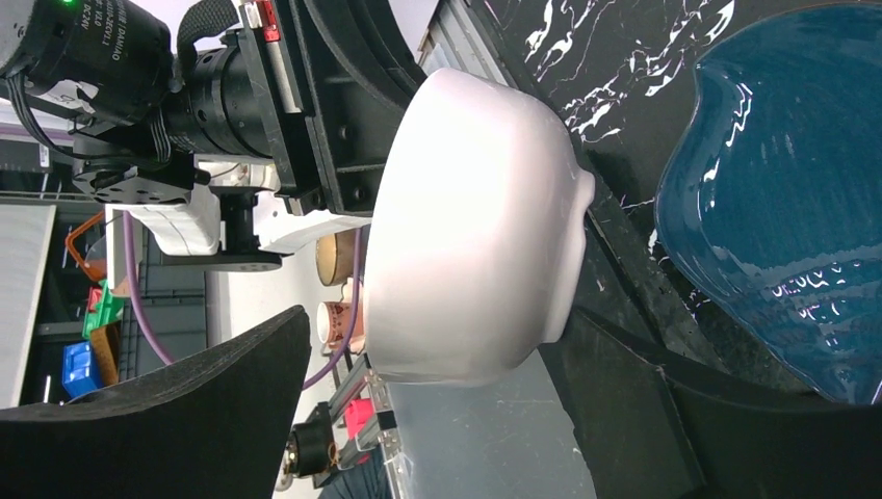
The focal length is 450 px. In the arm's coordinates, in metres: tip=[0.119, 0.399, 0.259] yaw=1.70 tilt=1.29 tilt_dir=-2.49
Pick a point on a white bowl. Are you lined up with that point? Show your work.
White bowl: at (475, 248)
Where the gripper would land, going straight down: (761, 305)
Gap right in the picture ≈ 0.041 m, ignoring height (the point only appears left of the landing spot because of the viewpoint)
Gap up in the picture ≈ 0.016 m
Picture right, in the arm's axes = (cos(yaw), sin(yaw)) = (cos(1.70), sin(1.70)) = (-0.129, 0.992)
Picture up, in the arm's axes = (-sin(yaw), cos(yaw)) = (-0.992, -0.129)
Move = gap right × picture right + gap up × picture up = 0.041 × (-0.129, 0.992) + 0.016 × (-0.992, -0.129) = (-0.021, 0.039) m
New position = tip + move = (0.119, 0.399) + (-0.021, 0.039) = (0.098, 0.438) m
Distance to move = √((-0.021)² + 0.039²) = 0.044 m
Lined up (within 0.02 m)? 0.044 ≥ 0.02, so no
